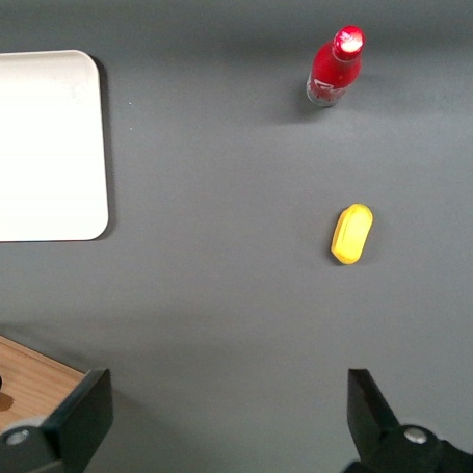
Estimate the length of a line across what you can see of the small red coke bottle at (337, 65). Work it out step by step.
True size ~ 5.0 cm
Edge pixels: (316, 55), (357, 75)
Size in the image = sqrt((357 - 316)**2 + (75 - 55)**2) = 46 px
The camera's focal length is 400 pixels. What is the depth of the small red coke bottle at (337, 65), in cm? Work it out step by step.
Depth = focal length * true size / size in the image = 400 * 5.0 / 46 = 43.5 cm
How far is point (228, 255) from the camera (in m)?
0.587
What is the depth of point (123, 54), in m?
0.559
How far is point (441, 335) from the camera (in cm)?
58.8
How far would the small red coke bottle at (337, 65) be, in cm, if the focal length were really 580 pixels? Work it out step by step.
Depth = focal length * true size / size in the image = 580 * 5.0 / 46 = 63.0 cm
